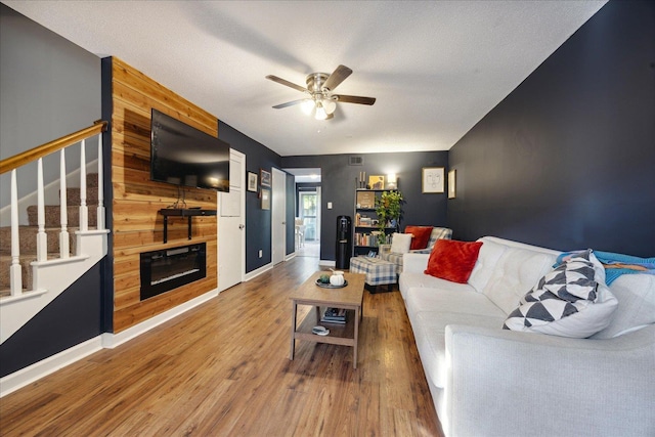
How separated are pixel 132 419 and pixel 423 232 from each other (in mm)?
4173

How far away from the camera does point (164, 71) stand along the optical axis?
235 cm

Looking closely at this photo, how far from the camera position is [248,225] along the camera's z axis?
4.39 metres

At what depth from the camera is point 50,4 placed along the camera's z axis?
161 centimetres

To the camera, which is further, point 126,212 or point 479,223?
point 479,223

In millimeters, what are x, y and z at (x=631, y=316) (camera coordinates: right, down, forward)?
(1248, 403, 1059)

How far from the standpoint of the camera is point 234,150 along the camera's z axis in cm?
392

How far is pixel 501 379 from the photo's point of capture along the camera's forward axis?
1.03 m

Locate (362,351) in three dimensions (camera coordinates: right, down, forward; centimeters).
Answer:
(29, 109, 211)

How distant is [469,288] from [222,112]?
345 cm

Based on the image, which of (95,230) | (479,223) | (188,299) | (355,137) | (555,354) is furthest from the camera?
(355,137)

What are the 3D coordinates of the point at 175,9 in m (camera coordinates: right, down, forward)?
(-0.96, -1.32, 1.63)

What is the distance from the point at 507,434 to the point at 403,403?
618mm

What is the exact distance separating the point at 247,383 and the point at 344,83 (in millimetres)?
2659

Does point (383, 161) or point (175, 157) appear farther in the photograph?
point (383, 161)

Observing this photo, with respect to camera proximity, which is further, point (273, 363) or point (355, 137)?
point (355, 137)

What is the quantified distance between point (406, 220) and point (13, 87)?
5504 millimetres

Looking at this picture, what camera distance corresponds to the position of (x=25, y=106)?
238 centimetres

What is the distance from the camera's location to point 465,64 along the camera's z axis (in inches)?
86.3

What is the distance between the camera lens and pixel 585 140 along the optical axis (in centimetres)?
170

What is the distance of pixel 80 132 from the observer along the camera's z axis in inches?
78.2

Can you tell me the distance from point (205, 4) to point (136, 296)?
2.39 meters

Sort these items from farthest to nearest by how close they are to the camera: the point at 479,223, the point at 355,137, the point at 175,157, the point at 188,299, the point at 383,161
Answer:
the point at 383,161 > the point at 355,137 > the point at 479,223 > the point at 188,299 > the point at 175,157
